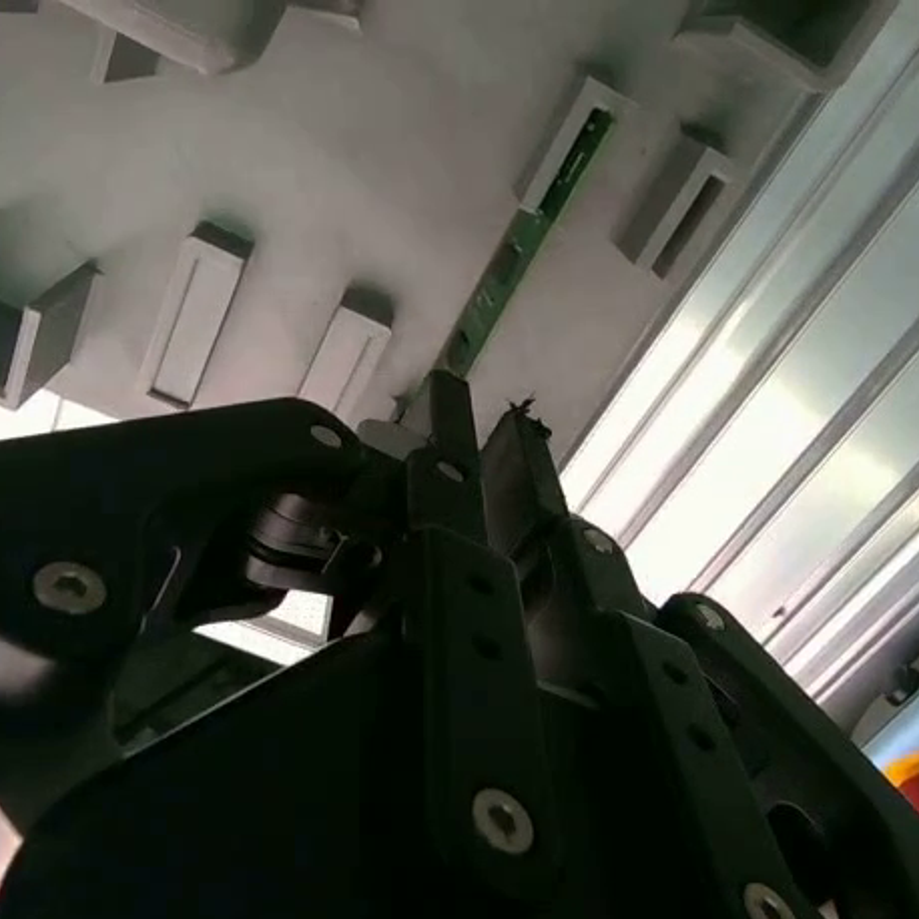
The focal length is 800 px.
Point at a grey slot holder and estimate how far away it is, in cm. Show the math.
Pixel: (813, 41)
Edge pixels: (687, 46), (867, 46)
Size in the image = 867 - 687 = 180 px
Actual size ≈ 4.5 cm
Distance from the camera = focal length · actual size / size in the image = 800 · 4.5 / 180 = 20.0 cm
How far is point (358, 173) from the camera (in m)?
0.23
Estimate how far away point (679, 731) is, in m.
0.08
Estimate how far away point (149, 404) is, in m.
0.27
